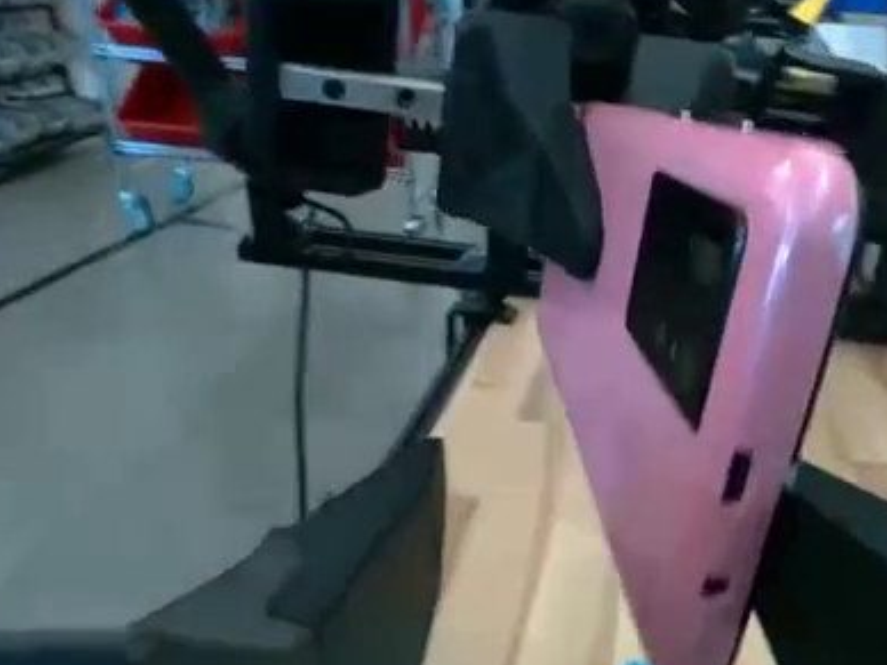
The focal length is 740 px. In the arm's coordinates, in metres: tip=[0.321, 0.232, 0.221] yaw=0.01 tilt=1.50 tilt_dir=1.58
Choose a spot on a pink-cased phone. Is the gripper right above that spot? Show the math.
Pink-cased phone: pixel (693, 394)
Spot straight below the gripper: below the picture
Offset right in the picture ≈ 0.010 m
Offset up in the picture ≈ -0.012 m, after correcting for the viewing angle (in raw pixels, the point is above the landing spot)
Picture right, in the arm's axes = (cos(yaw), sin(yaw)) = (cos(0.01), sin(0.01)) = (1.000, 0.010)
Picture up, in the arm's axes = (-sin(yaw), cos(yaw)) = (-0.010, 1.000)
Move = offset right × picture right + offset up × picture up = 0.010 × (1.000, 0.010) + (-0.012) × (-0.010, 1.000) = (0.010, -0.012) m
Target = tip + move = (0.321, 0.232) + (0.010, -0.012) = (0.331, 0.220) m
Length of the move = √(0.010² + (-0.012)²) = 0.016 m
Lined up (within 0.02 m)? 0.016 < 0.02, so yes
